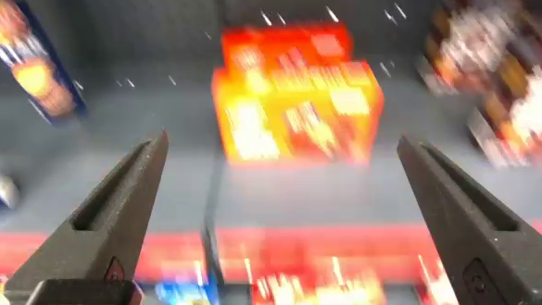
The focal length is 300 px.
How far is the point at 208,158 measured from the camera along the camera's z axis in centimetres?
40.5

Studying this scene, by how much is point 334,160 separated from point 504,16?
0.316 m

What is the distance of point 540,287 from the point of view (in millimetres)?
64

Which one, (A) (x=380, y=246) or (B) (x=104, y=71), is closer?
(A) (x=380, y=246)

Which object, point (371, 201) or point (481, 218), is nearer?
point (481, 218)

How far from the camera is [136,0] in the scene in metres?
0.439

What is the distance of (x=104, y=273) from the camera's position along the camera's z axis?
72mm

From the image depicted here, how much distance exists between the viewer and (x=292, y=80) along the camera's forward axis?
340 millimetres

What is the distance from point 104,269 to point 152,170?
4.0 centimetres

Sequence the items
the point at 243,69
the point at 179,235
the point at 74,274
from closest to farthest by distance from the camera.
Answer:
the point at 74,274
the point at 179,235
the point at 243,69

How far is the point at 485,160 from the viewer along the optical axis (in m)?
0.380

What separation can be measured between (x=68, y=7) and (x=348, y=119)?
43.7 centimetres

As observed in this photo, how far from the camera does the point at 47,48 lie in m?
0.411

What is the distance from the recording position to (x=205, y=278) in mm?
326

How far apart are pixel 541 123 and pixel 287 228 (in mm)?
300

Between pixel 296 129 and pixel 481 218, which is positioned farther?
pixel 296 129

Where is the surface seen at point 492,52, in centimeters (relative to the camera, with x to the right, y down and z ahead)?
(33.3, -15.1, 46.5)

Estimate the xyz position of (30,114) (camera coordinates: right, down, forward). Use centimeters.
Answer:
(-39.1, -6.2, 48.7)

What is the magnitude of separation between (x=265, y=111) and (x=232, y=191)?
10.1 centimetres

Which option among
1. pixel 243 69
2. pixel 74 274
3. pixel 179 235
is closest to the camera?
pixel 74 274

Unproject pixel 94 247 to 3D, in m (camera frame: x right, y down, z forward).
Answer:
(-0.041, 0.022, 0.071)

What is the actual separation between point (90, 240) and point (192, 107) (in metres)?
0.438

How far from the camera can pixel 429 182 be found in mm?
102
